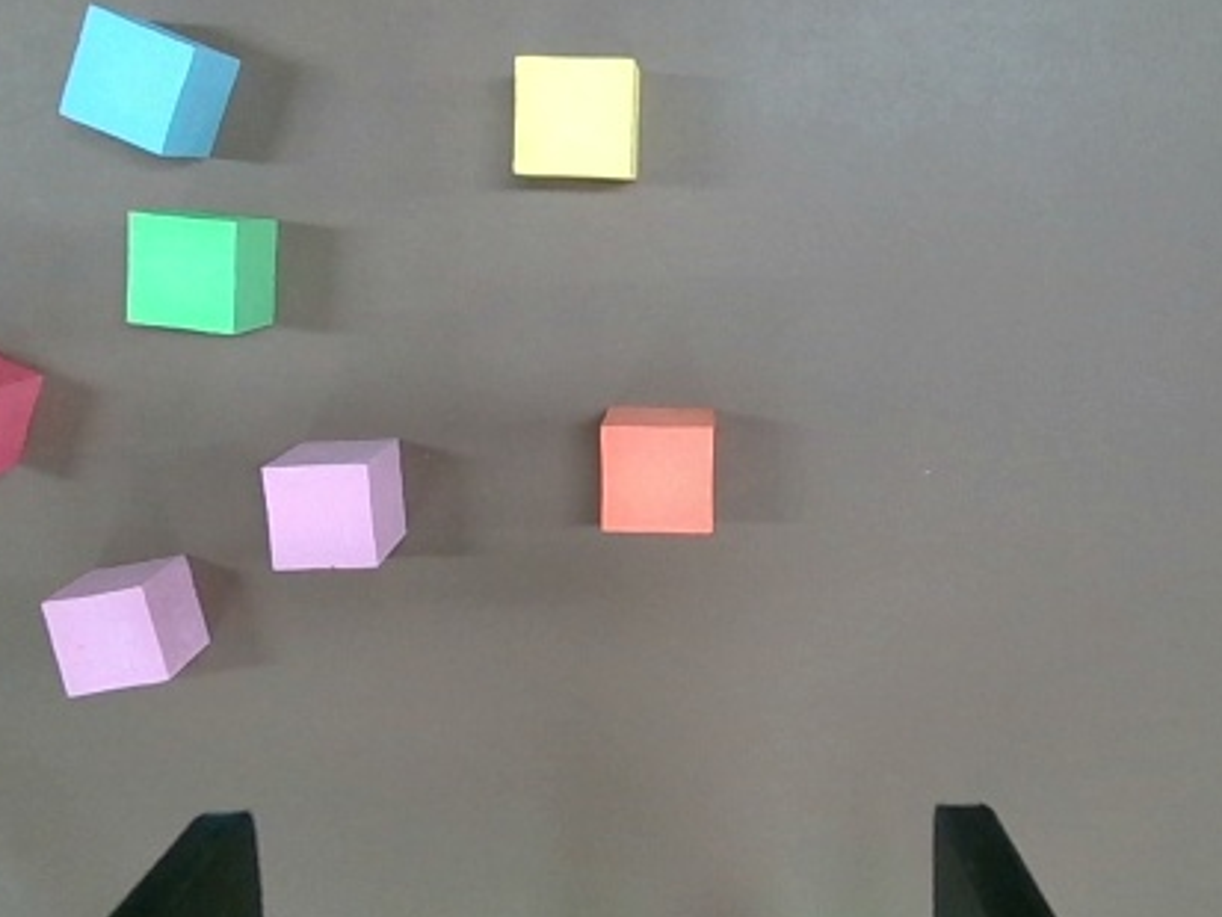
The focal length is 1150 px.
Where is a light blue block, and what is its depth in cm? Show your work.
Pixel: (149, 84)
Endpoints: (128, 141), (168, 29)
Size in pixels = √((168 − 128)² + (141 − 29)²) = 119 px
Real size ≈ 6.2 cm
Depth = focal length × real size / size in pixels = 1150 × 6.2 / 119 = 59.9 cm
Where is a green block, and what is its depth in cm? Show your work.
Pixel: (202, 267)
Endpoints: (128, 272), (273, 272)
Size in pixels = 273 − 128 = 145 px
Real size ≈ 7.5 cm
Depth = focal length × real size / size in pixels = 1150 × 7.5 / 145 = 59.5 cm
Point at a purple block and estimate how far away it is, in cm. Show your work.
Pixel: (332, 495)
Endpoints: (266, 508), (402, 501)
Size in pixels = √((402 − 266)² + (508 − 501)²) = 136 px
Real size ≈ 7.5 cm
Depth = focal length × real size / size in pixels = 1150 × 7.5 / 136 = 63.4 cm
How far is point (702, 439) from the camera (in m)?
0.621
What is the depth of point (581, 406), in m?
0.681
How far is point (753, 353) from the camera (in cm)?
67.0
